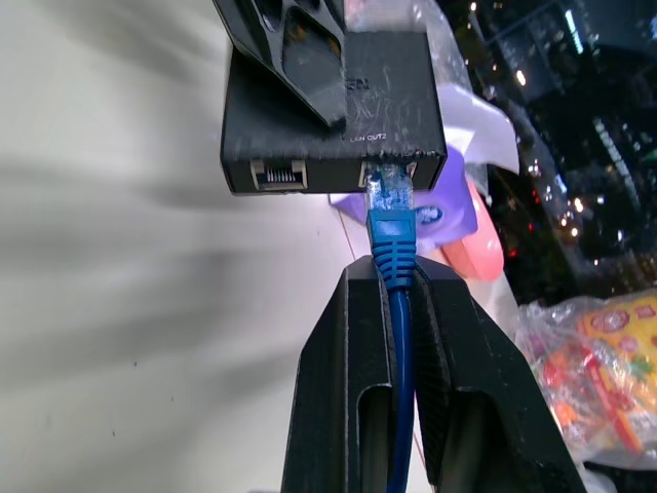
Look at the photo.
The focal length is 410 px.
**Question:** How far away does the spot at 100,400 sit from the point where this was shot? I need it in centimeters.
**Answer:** It's 13 cm away.

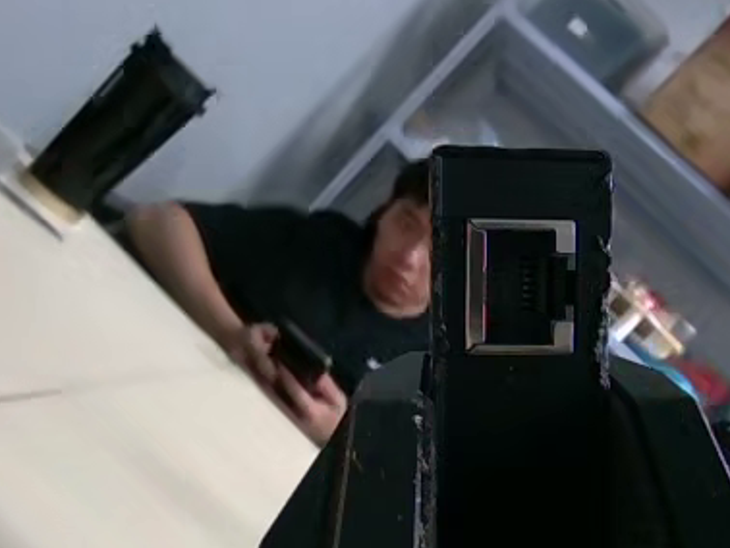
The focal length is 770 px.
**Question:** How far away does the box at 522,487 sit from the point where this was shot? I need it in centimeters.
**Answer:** It's 8 cm away.

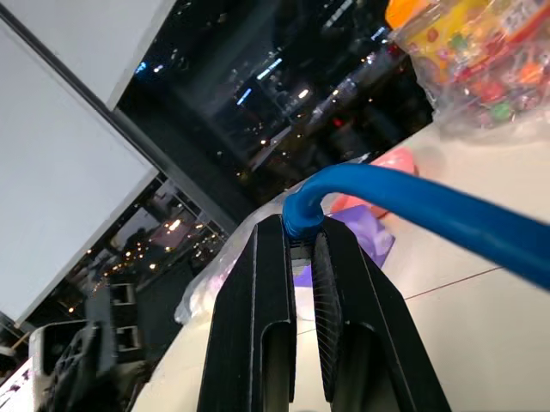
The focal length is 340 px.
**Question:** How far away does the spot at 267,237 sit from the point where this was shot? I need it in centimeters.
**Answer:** It's 8 cm away.

